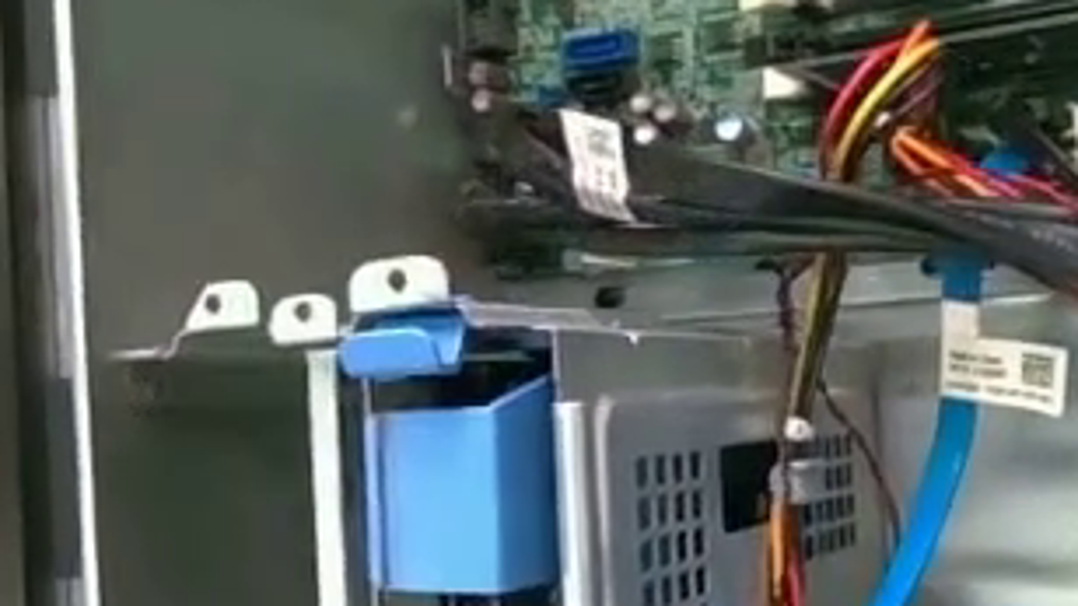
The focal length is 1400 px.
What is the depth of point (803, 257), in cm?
26.4
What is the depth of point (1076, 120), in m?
0.28
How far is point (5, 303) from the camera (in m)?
0.22
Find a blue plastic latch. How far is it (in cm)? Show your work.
Position in the image: (456, 478)
Edge pixels: (369, 493), (555, 485)
Size in the image = √((555 − 369)² + (493 − 485)²) = 186 px
True size ≈ 2.7 cm
Depth = focal length × true size ÷ size in the image = 1400 × 2.7 ÷ 186 = 20.3 cm
